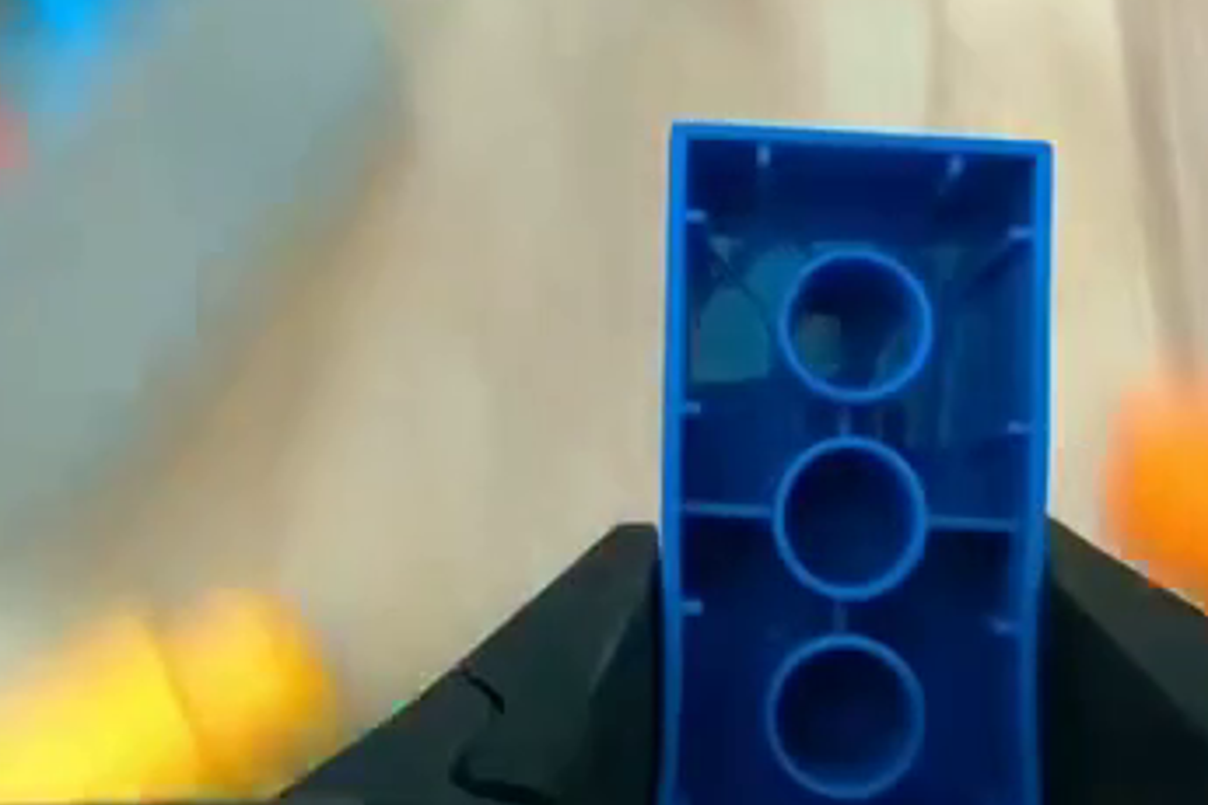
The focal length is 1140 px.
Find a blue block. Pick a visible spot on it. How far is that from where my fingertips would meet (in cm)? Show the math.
Where the fingertips would meet: at (814, 561), depth ≈ 11.0 cm
Blue block: at (856, 537), depth ≈ 9.4 cm
Forward = object depth − fingertip depth = 9.4 − 11.0 = -1.6 cm
Right of the fingertips ≈ 0.2 cm
Down from the fingertips ≈ -0.5 cm
Total distance = √(forward² + right² + down²) = √((-1.6)² + 0.2² + (-0.5)²) = 1.7 cm
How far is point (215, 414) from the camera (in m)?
0.266
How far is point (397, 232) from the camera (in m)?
0.289
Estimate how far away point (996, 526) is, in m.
0.092
